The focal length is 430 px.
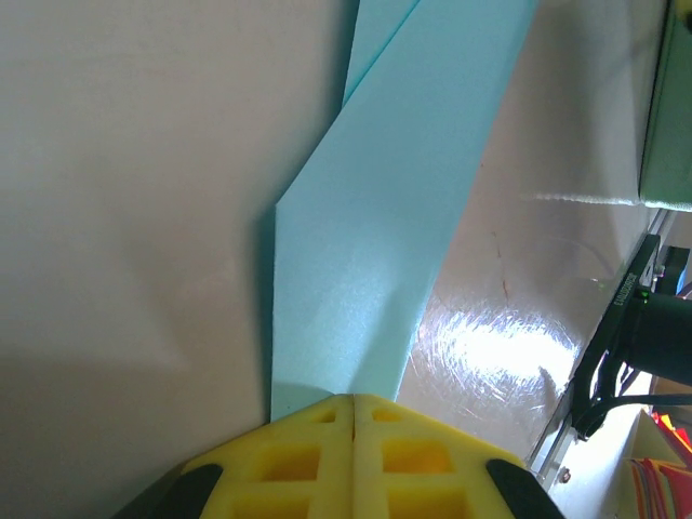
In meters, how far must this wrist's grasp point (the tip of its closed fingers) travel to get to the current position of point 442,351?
0.043

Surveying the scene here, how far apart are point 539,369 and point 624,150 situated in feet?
0.473

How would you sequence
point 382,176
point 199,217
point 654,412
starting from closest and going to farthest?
1. point 199,217
2. point 382,176
3. point 654,412

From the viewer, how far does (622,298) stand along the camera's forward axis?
0.317 metres

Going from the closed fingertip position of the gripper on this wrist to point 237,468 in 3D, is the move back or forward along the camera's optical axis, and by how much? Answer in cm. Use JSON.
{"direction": "back", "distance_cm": 3.1}

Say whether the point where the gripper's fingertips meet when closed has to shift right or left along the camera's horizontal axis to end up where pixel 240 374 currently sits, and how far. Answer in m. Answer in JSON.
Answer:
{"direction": "left", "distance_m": 0.020}

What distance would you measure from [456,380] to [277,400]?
0.252 ft

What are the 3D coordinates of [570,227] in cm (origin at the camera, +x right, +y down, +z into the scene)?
(10.5, -1.5, 19.8)

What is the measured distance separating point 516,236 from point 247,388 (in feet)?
0.373

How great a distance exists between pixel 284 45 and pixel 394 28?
0.028 meters

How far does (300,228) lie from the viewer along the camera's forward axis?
0.075 meters

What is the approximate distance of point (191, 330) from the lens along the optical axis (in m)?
0.064

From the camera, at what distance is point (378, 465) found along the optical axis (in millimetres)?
63

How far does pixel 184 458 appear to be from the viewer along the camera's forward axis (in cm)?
6.7

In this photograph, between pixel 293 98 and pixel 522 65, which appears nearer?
pixel 293 98

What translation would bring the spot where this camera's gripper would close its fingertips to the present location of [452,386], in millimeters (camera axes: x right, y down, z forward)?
(32, 6, 42)

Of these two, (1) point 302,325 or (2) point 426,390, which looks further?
(2) point 426,390

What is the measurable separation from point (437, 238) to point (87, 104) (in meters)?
0.082

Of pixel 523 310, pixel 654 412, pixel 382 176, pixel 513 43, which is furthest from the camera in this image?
pixel 654 412

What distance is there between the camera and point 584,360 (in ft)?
0.912

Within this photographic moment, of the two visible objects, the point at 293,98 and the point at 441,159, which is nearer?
the point at 293,98

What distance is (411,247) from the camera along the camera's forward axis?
3.98 inches

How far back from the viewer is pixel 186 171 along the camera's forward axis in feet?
0.192

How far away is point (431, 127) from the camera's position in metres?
0.097

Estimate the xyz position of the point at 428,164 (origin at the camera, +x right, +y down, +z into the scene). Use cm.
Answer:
(1.9, -2.2, 9.9)

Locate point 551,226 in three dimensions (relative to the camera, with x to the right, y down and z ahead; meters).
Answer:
(0.086, -0.014, 0.178)

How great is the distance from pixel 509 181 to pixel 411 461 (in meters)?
0.098
